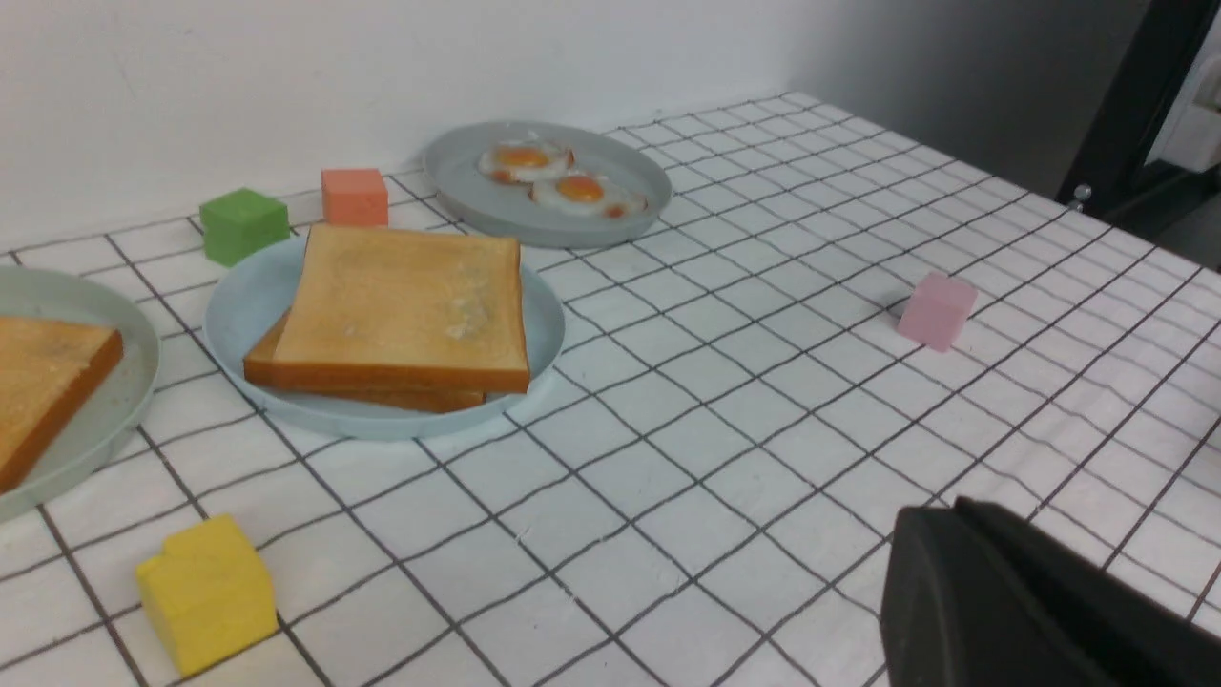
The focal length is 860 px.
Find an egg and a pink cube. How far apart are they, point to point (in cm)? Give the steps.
Egg: at (523, 160), depth ≈ 66.4 cm
Pink cube: at (939, 306), depth ≈ 55.3 cm
Offset across the image ≈ 30.2 cm
Depth offset = 66.4 − 55.3 = 11.1 cm
Straight-line distance = √(offset across the image² + depth offset²) = √(30.2² + 11.1²) = 32.2 cm
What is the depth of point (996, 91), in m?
1.35
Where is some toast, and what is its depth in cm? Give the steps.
Location: (404, 318)
Edge pixels: (292, 308), (521, 309)
Size in pixels = √((521 − 292)² + (309 − 308)²) = 229 px
Actual size ≈ 11.0 cm
Depth = focal length × actual size / size in pixels = 860 × 11.0 / 229 = 41.3 cm
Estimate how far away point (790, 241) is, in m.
0.69
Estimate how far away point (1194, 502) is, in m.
0.47
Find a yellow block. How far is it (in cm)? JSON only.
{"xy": [205, 583], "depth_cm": 28.8}
